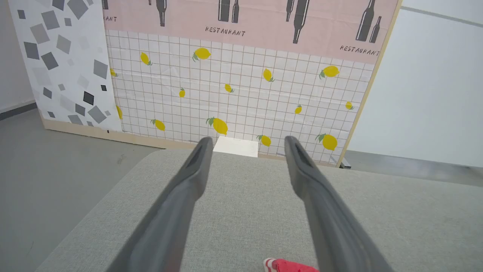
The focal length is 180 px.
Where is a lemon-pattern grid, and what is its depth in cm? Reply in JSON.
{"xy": [294, 103], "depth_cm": 91.4}
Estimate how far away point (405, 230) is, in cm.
31.3
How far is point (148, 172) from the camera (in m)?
0.415
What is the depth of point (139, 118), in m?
1.036
